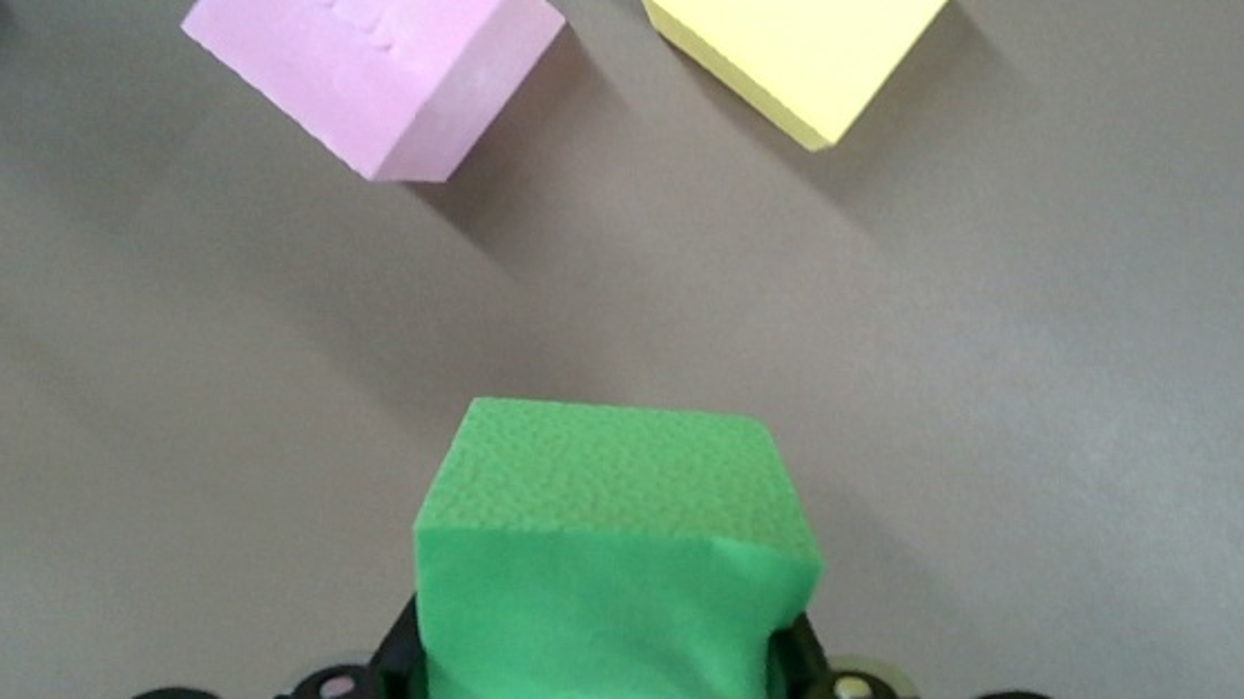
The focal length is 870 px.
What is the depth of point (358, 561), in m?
0.29
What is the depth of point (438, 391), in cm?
28.3
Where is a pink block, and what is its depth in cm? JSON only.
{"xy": [360, 10], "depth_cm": 20.9}
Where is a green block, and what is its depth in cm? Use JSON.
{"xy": [615, 557], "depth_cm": 12.3}
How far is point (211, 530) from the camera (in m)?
0.30
